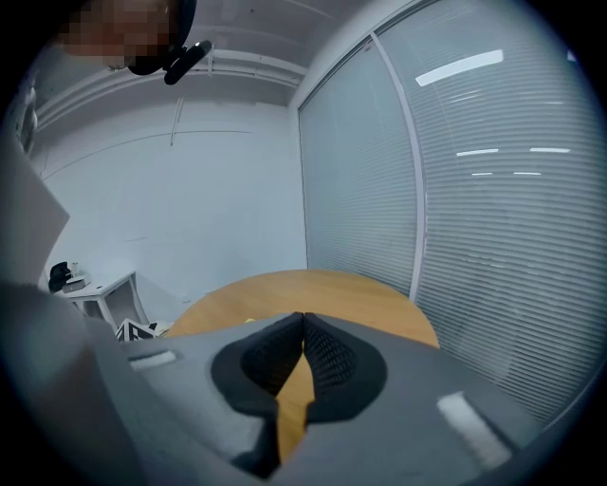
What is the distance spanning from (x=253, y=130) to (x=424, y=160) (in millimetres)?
1762

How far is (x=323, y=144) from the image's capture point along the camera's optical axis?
42.09 inches

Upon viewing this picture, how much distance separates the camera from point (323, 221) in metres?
1.22

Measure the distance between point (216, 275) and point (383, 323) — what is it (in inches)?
62.20

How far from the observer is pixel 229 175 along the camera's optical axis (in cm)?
135.3

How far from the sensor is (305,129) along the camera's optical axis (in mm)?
1266

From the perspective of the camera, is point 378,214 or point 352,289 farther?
point 378,214

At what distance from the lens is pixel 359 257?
91.4 cm

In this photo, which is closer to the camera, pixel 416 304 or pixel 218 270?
pixel 416 304

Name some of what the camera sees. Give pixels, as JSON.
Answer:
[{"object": "white desk", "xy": [95, 285]}]

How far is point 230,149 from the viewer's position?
1322mm

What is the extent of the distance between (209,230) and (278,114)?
1699 mm

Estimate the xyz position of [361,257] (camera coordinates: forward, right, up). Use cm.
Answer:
(89.8, 37.9, -9.1)

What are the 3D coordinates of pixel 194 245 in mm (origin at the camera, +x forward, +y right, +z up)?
(1279, -1134, -16)

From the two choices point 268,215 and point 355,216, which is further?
point 268,215

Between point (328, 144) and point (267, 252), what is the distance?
1245 millimetres

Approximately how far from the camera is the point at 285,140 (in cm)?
156.5

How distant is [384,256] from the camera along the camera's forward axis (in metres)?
0.75
